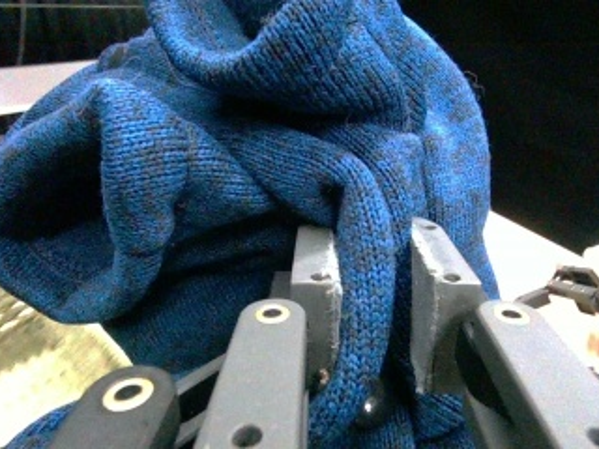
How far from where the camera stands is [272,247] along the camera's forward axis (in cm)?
10.1

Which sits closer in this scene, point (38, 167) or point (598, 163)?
point (38, 167)

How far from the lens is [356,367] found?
0.078 m

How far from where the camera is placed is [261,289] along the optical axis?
0.106 metres

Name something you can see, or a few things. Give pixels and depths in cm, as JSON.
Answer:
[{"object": "blue knitted sweater", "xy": [244, 158], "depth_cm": 9.2}, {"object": "pale table", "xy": [525, 249], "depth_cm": 54.7}]

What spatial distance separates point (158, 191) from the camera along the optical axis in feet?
0.272

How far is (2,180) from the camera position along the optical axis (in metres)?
0.094

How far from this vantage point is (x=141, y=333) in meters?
0.109

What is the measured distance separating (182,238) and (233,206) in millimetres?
15

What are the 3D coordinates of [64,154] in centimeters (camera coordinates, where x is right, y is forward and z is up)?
(-5.0, 9.1, 1.5)

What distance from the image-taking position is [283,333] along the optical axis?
6.3 cm

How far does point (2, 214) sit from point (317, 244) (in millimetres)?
73

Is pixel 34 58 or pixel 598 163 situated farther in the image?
pixel 34 58

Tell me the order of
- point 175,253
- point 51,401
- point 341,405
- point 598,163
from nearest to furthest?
1. point 341,405
2. point 175,253
3. point 51,401
4. point 598,163

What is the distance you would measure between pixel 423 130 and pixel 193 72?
58 mm

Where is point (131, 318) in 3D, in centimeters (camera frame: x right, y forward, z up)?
(-4.3, 10.9, -2.5)

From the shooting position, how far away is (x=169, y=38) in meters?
0.088

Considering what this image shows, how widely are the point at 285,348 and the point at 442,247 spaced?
4.1cm
